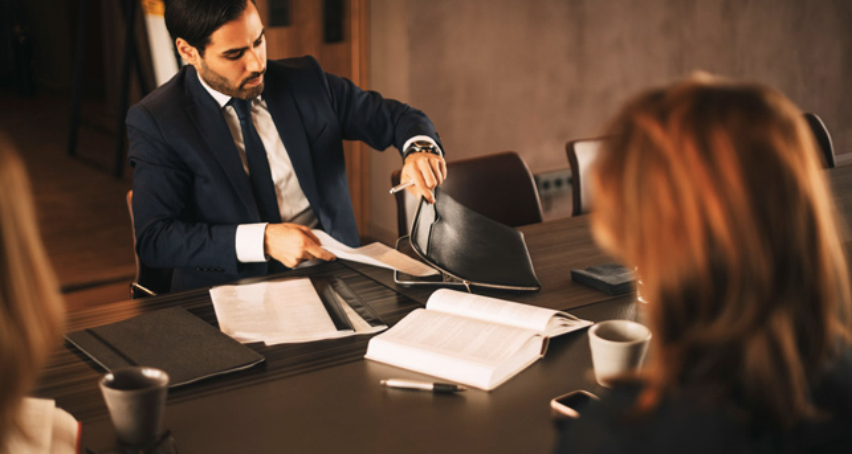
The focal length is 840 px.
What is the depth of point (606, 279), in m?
1.87
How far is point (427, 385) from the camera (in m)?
1.40
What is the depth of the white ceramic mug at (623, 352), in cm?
134.4
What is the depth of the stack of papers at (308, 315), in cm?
173.7
